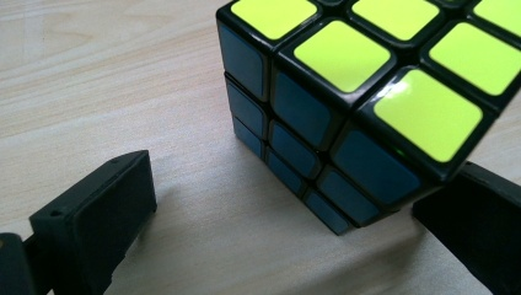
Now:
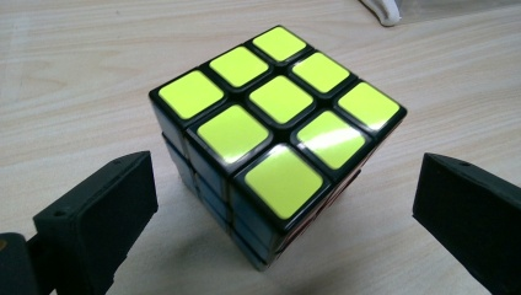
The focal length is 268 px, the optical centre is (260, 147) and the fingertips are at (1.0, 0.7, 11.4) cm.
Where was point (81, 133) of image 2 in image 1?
[116, 89]
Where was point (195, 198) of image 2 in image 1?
[255, 156]
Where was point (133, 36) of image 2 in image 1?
out of view
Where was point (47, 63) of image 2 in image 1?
[68, 14]
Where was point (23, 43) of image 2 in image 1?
out of view
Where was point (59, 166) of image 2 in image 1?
[97, 126]
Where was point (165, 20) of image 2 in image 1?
out of view
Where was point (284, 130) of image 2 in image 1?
[409, 50]
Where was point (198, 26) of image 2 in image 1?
out of view
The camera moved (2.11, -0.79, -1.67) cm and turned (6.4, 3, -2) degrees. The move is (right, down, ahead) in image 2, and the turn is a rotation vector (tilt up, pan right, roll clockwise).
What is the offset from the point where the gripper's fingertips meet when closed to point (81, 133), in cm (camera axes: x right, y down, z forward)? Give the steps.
Same point in image 1: (116, 89)
Lens distortion: small
Corrected for the turn = (116, 89) rotated by (-6.4, -3, 2) degrees = (102, 113)
Shift in x = 102 - 81 = 21 px
Pixels from centre = 102 - 260 = -158 px
Depth = (focal length * move right - pixels from centre * move ahead) / shift = (268 * 2.11 - (-158) * (-1.67)) / 21 = (565.48 - 263.86) / 21 = 301.62 / 21 = 14.4 cm
Right of the camera ~ -9.8 cm
Down from the camera ~ -0.8 cm
Offset = (right, down, depth) - fingertips = (-9.8, -0.8, 14.4) - (1.0, 0.7, 11.4) = (-10.8, -1.5, 3.0) cm
If I closed now, would that point be between the fingertips? no
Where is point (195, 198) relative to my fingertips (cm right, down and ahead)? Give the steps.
Same point in image 1: (255, 156)
Lens distortion: small
Corrected for the turn = (255, 156) rotated by (-6.4, -3, 2) degrees = (240, 186)
Shift in x = 240 - 195 = 45 px
Pixels from centre = 240 - 260 = -20 px
Depth = (focal length * move right - pixels from centre * move ahead) / shift = (268 * 2.11 - (-20) * (-1.67)) / 45 = (565.48 - 33.4) / 45 = 532.08 / 45 = 11.8 cm
Right of the camera = (x - centre x) * depth / focal length = (195 - 260) * 11.8 / 268 = -2.9 cm
Down from the camera = (y - centre y) * depth / focal length = (198 - 147) * 11.8 / 268 = 2.2 cm
Offset = (right, down, depth) - fingertips = (-2.9, 2.2, 11.8) - (1.0, 0.7, 11.4) = (-3.9, 1.5, 0.4) cm
If I closed now, would that point be between the fingertips? maybe
